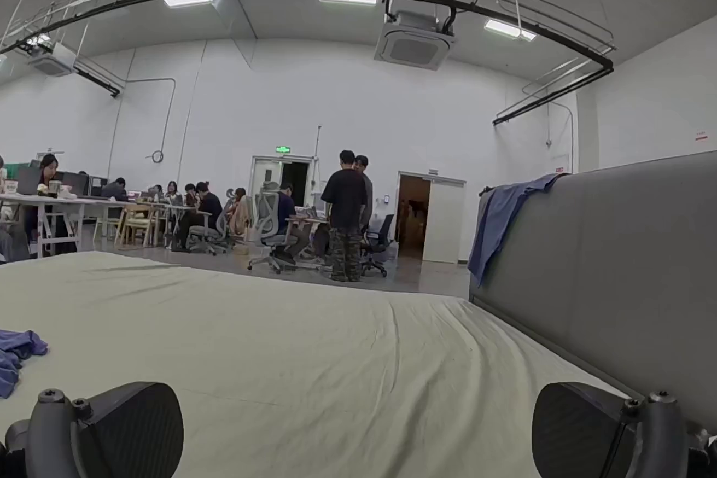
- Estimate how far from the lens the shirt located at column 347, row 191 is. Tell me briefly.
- About 3.83 m from the camera.
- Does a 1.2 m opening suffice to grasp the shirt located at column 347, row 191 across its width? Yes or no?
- yes
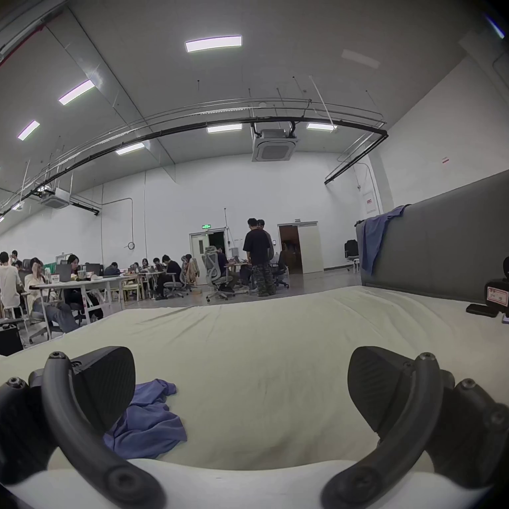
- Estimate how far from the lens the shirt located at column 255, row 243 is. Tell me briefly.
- About 3.79 m from the camera.
